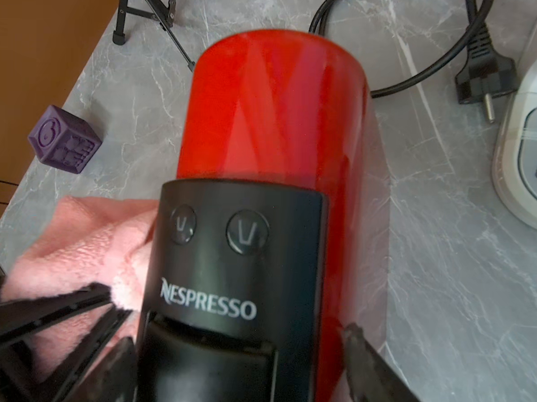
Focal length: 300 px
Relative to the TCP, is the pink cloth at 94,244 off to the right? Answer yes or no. no
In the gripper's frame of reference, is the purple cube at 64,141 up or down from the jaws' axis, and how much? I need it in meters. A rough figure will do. down 0.04 m
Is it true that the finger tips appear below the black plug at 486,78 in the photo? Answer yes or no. yes
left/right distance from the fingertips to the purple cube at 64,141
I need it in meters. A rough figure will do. left 0.23 m
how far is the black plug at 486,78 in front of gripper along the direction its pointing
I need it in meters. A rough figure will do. 0.17 m
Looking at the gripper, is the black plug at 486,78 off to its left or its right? right
